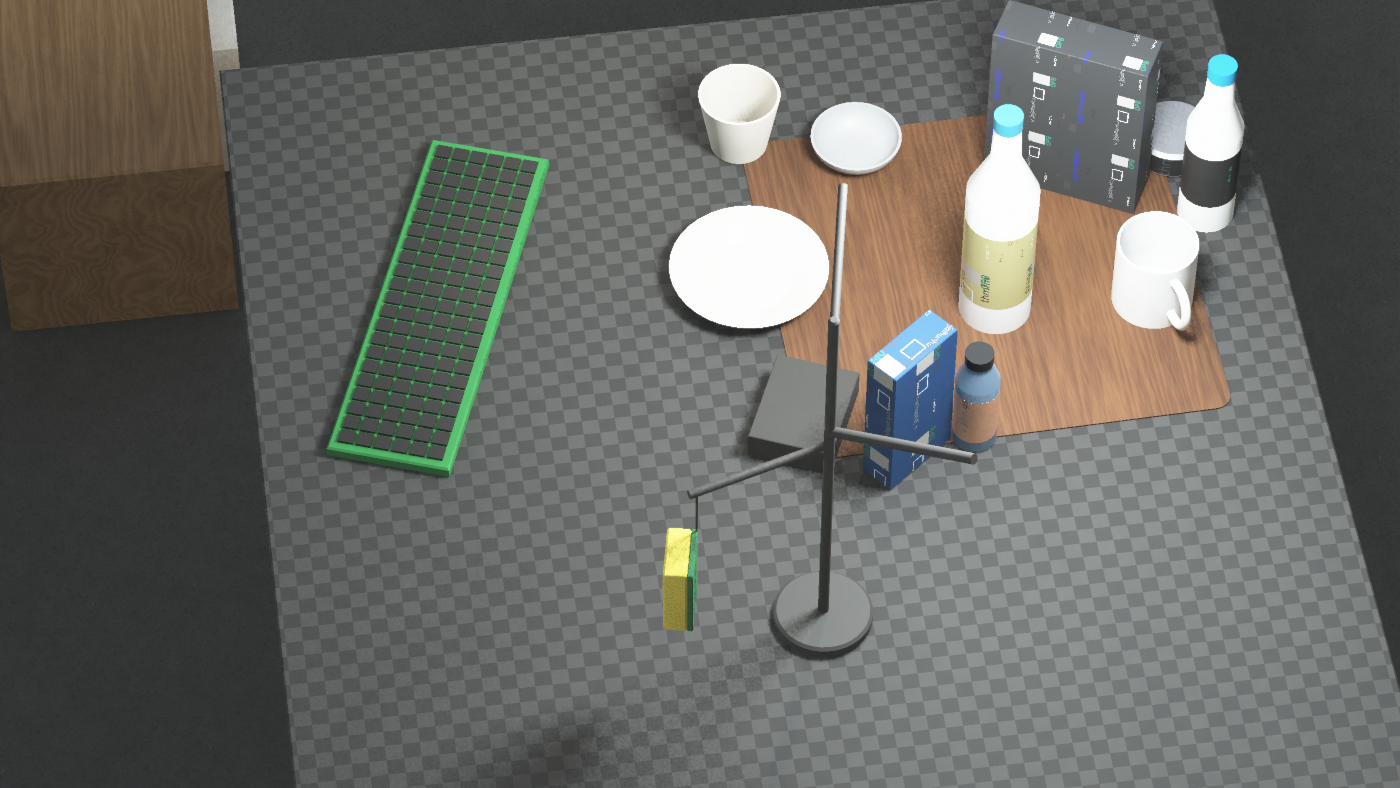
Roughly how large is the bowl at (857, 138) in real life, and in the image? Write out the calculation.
Real span ≈ 9.7 cm
Edges: (811, 138), (901, 138)
Span in pixels = 901 − 811 = 90 px
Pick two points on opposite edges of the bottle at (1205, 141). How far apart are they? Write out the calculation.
Real span ≈ 5.9 cm
Edges: (1185, 139), (1241, 146)
Span in pixels = √((1241 − 1185)² + (146 − 139)²) = 56 px
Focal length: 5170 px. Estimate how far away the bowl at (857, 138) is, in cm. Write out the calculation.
Depth = focal length × real span / span in pixels = 5170 × 9.7 / 90 = 557.2 cm
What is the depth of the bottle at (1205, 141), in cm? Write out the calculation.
Depth = focal length × real span / span in pixels = 5170 × 5.9 / 56 = 544.7 cm
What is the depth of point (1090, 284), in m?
5.458
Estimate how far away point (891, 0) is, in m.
6.935
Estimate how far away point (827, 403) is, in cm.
491.2
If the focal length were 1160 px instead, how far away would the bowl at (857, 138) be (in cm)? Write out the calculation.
Depth = focal length × real span / span in pixels = 1160 × 9.7 / 90 = 125.0 cm
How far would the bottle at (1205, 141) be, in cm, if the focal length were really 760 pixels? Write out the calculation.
Depth = focal length × real span / span in pixels = 760 × 5.9 / 56 = 80.1 cm
